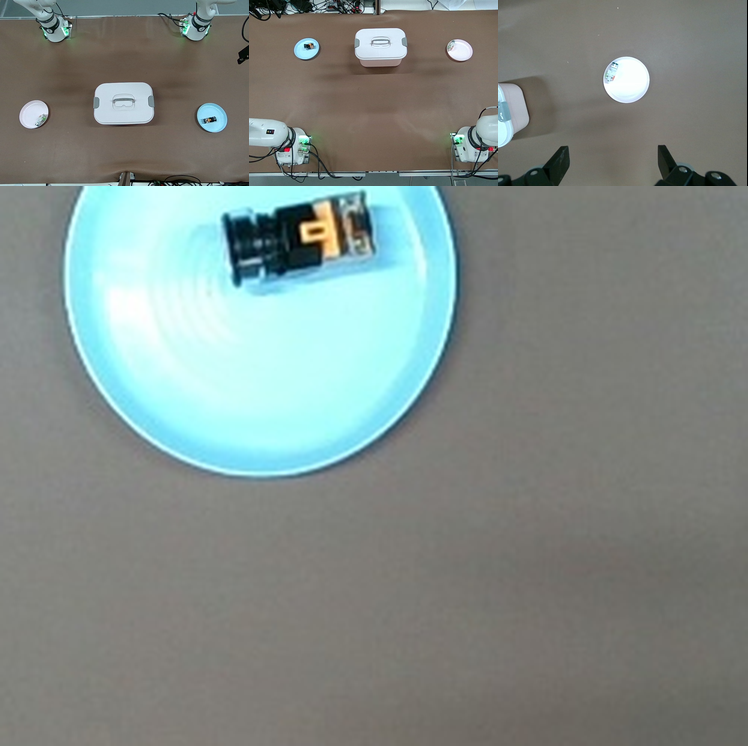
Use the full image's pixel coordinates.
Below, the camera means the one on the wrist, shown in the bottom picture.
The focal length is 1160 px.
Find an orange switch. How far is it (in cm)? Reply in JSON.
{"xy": [308, 234], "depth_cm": 52.4}
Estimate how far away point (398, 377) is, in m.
0.564
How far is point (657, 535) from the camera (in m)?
0.586
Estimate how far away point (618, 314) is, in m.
0.568
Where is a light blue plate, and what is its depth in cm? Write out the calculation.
Position in the image: (177, 377)
Opposite edges: (63, 276), (456, 276)
Span in pixels = 456 − 63 = 393 px
True span ≈ 18.7 cm
Depth = focal length × true span / span in pixels = 1160 × 18.7 / 393 = 55.2 cm
